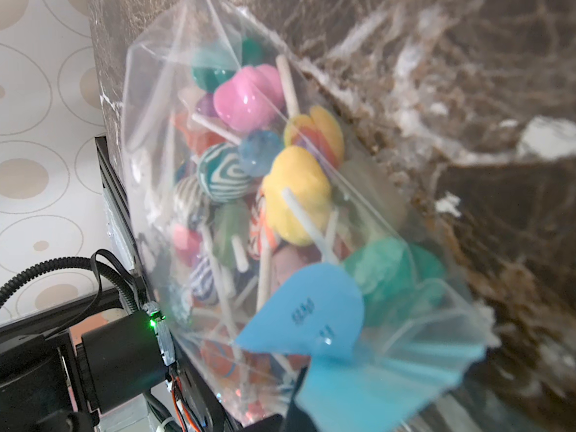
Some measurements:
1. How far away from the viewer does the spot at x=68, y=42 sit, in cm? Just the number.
41.6
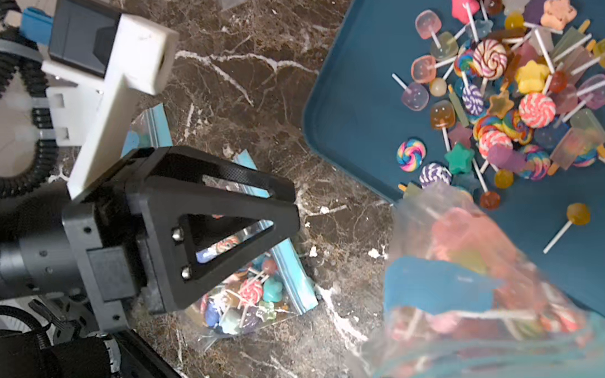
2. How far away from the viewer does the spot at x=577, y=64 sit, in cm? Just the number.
24.2
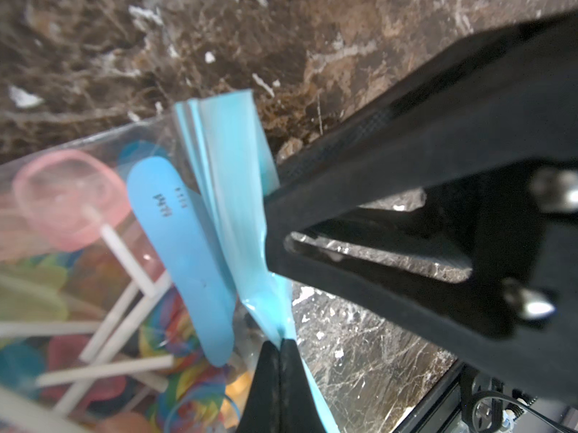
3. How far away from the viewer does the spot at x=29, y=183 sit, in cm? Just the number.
5.9
